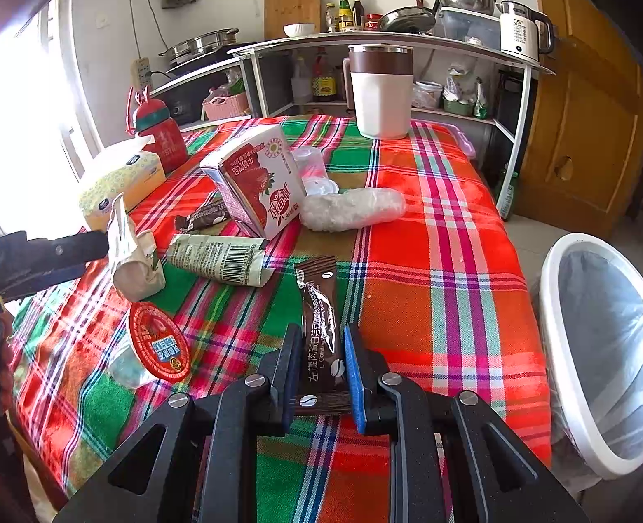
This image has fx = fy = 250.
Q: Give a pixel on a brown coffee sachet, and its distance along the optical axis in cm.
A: (319,313), 12.8 cm
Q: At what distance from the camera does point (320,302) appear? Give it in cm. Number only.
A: 13.3
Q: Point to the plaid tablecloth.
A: (445,247)
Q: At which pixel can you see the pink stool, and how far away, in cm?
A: Not in this picture.
